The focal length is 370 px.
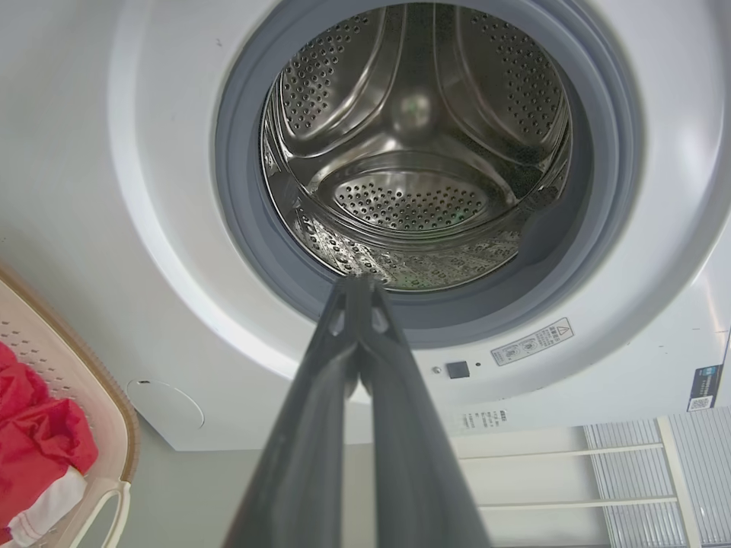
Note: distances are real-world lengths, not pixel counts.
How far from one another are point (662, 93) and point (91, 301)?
56.0 centimetres

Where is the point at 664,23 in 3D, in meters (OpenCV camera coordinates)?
(0.190, -0.159, 0.226)

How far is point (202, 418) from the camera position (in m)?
0.52

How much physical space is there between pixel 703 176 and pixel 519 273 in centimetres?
16.3

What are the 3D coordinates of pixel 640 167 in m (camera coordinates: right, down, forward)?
(0.207, -0.081, 0.277)

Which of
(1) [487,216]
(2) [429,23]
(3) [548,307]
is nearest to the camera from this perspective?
(3) [548,307]

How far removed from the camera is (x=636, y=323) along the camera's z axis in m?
0.34

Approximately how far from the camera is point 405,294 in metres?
0.45

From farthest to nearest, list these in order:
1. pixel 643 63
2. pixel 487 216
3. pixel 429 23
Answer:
pixel 487 216, pixel 429 23, pixel 643 63

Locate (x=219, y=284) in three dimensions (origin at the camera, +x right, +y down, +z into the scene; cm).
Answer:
(-15.5, 1.1, 40.0)

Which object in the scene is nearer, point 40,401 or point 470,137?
point 40,401

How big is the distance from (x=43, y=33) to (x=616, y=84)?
0.41 m

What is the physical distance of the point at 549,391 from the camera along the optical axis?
1.294 ft

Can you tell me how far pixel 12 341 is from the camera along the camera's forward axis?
360 millimetres

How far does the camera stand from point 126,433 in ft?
1.30

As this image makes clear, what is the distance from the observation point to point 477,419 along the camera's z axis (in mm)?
435

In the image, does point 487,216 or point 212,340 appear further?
point 487,216

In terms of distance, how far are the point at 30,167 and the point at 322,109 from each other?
17.41 inches

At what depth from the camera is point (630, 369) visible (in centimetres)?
36.3

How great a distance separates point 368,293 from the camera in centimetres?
9.7

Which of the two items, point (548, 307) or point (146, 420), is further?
point (146, 420)

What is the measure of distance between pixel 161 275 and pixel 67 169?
0.12 m

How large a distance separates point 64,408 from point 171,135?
0.937 feet
